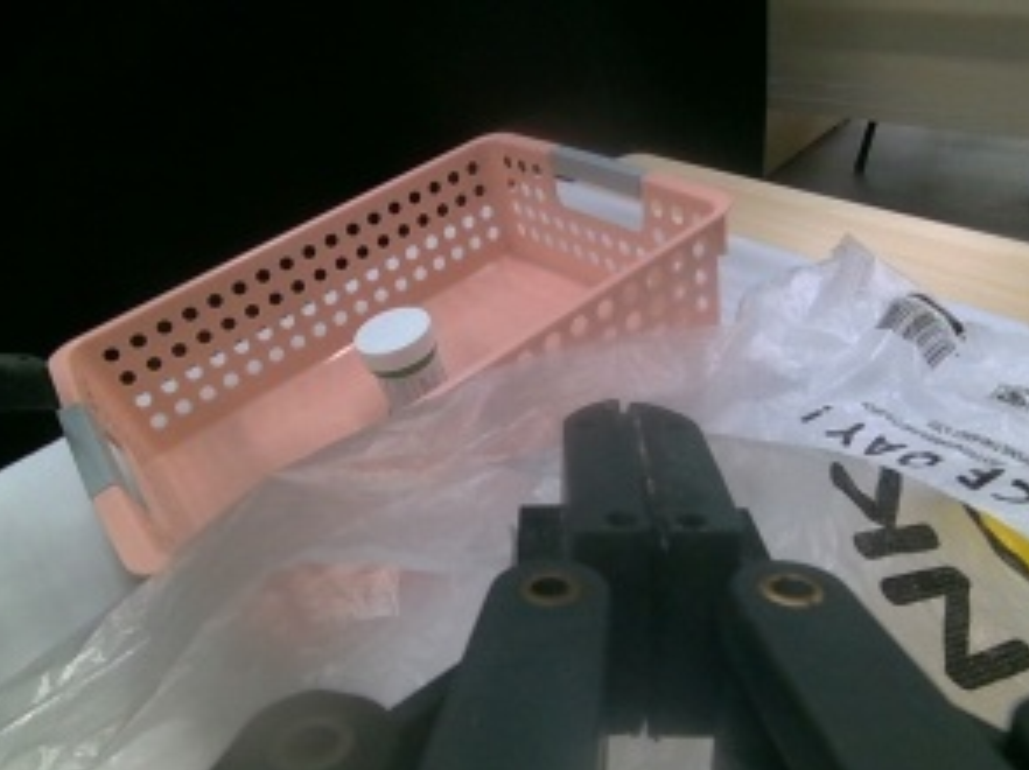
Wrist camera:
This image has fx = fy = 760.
Prompt: Can I get the width of the white lid located at (393,337)?
[1] 0.077 m
[2] 0.038 m
Response: [2] 0.038 m

Prompt: Where along the depth axis is the white lid located at (393,337), counting from the camera?
[1] 0.231 m
[2] 0.381 m
[3] 0.085 m
[4] 0.140 m
Response: [2] 0.381 m

Prompt: How far is the pink perforated basket located at (215,383) located from the white lid located at (393,337)?
[1] 0.130 m
[2] 0.069 m
Response: [1] 0.130 m

